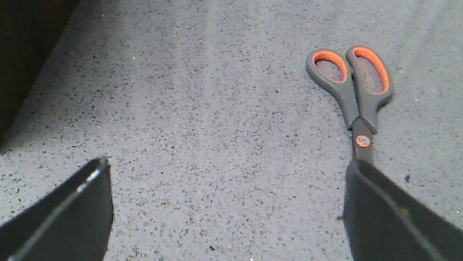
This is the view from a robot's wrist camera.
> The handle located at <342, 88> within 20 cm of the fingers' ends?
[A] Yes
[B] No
B
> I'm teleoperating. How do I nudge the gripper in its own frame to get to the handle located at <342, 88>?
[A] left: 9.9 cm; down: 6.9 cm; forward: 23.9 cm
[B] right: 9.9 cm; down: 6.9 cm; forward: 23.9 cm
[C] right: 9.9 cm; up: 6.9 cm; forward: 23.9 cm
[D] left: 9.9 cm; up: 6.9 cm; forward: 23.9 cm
B
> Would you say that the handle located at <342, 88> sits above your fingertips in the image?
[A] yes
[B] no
A
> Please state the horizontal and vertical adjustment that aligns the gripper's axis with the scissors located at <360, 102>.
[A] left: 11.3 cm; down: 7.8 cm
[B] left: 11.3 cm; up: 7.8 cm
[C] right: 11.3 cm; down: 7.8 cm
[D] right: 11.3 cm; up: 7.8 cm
C
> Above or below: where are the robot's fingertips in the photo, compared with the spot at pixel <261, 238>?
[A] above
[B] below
A
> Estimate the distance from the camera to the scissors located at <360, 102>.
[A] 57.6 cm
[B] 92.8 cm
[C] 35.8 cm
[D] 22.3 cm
C
